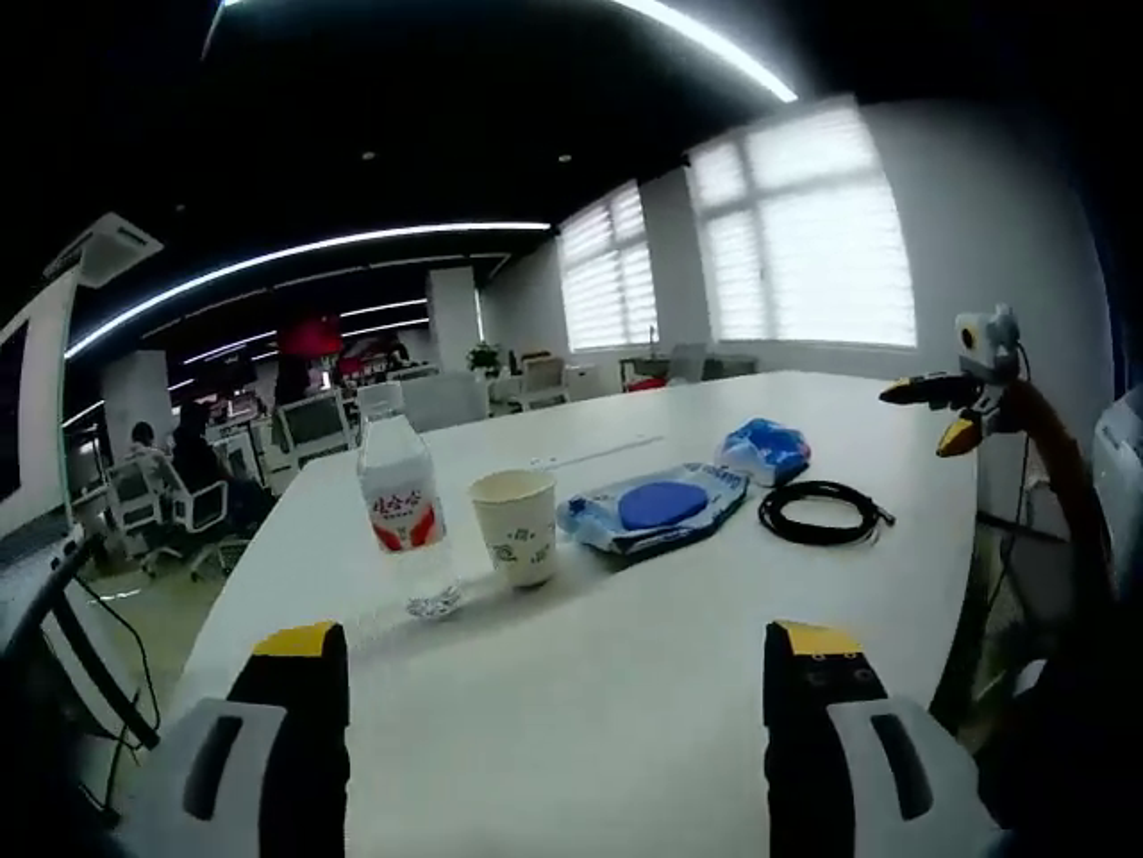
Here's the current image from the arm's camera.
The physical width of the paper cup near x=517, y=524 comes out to 2.2 in.
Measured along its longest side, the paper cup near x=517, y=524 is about 3.9 in.
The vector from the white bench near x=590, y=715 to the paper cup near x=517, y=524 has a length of 5.8 in.
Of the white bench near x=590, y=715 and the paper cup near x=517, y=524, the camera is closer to the white bench.
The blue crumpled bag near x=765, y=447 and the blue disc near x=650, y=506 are 8.4 in apart.
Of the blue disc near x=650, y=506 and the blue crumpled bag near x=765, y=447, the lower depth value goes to the blue disc.
